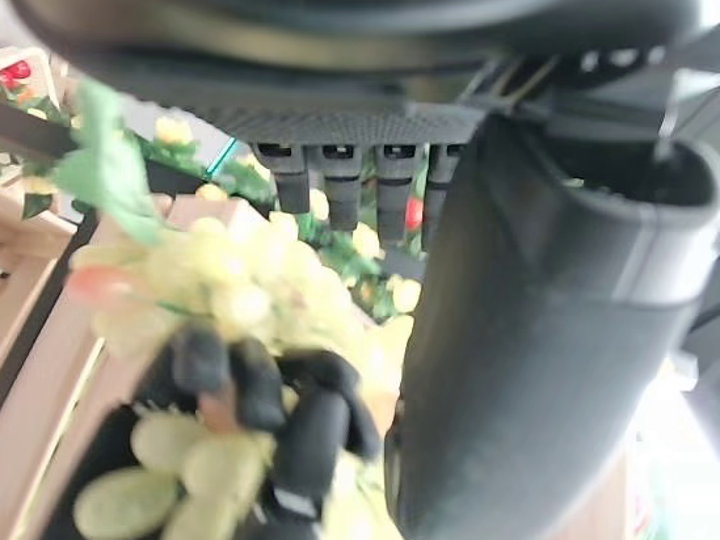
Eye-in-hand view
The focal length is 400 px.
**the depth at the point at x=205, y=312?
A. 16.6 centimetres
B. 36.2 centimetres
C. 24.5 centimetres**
A

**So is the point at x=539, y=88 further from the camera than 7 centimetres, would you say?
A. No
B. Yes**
A

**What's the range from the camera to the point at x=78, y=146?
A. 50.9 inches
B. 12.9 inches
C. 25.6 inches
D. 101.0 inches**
B

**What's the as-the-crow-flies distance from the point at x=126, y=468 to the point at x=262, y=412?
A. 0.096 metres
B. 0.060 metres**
B

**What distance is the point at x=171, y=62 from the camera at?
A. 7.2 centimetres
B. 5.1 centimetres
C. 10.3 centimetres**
B

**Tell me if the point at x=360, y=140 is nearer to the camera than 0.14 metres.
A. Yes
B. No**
A

